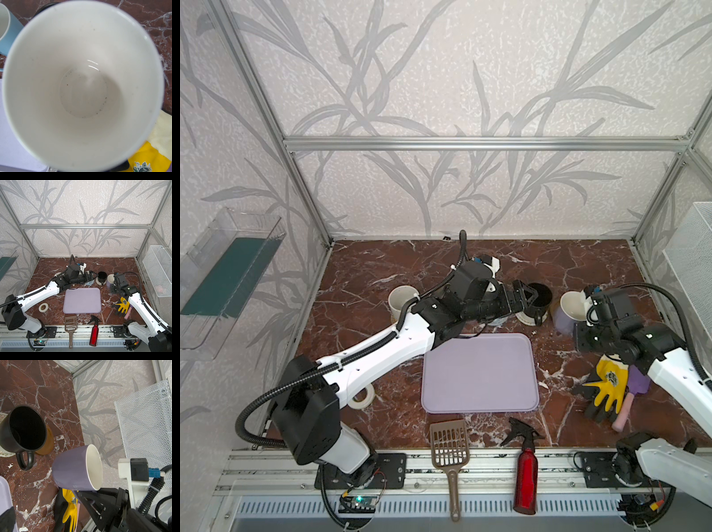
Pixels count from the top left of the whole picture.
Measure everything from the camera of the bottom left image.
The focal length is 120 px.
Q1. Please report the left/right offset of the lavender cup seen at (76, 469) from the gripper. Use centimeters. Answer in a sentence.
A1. For the fingers to line up with the lavender cup seen at (76, 469), the hand should shift 1.2 cm right.

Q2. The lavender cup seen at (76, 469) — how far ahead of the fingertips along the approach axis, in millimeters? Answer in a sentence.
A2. For the fingertips to be even with the lavender cup seen at (76, 469), the arm must advance 115 mm.

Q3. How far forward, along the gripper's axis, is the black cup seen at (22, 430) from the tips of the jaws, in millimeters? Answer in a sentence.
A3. The black cup seen at (22, 430) lies ahead of the gripper tips, along the gripper axis, by 234 mm.

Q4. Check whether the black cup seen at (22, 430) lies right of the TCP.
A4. no

